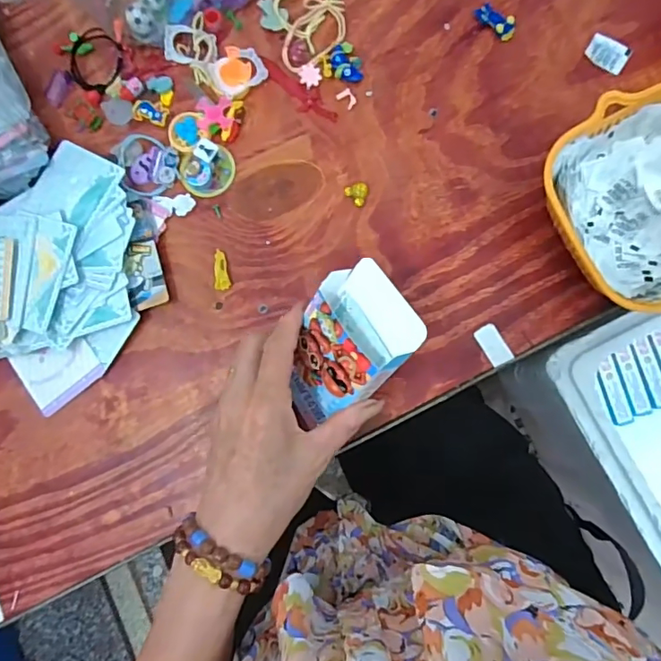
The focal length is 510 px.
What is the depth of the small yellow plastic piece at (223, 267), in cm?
40.6
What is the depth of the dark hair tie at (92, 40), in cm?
42.8
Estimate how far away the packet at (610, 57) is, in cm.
40.6
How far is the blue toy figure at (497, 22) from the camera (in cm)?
41.2
